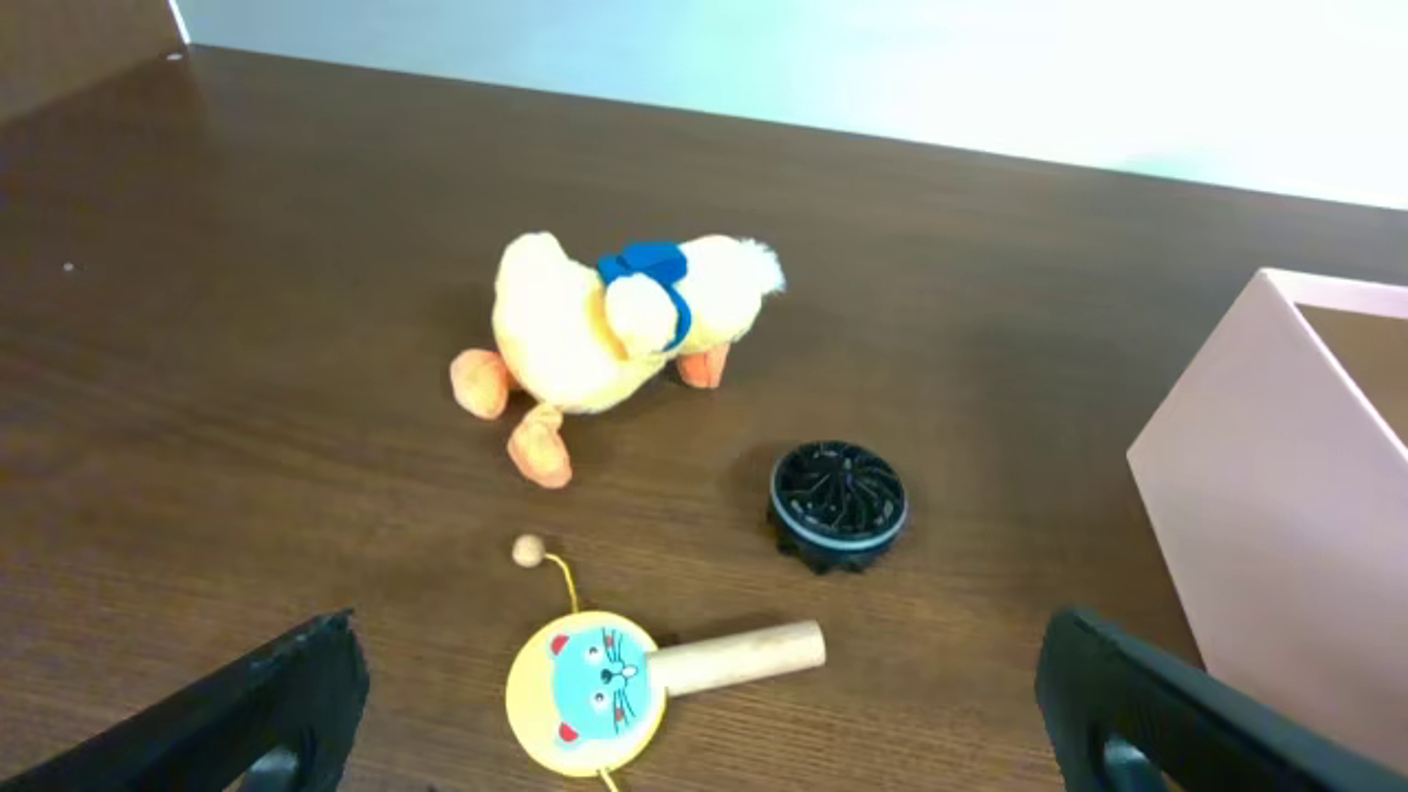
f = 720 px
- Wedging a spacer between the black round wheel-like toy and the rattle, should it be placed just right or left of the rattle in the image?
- right
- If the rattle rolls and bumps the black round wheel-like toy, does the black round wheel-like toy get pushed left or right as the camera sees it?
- right
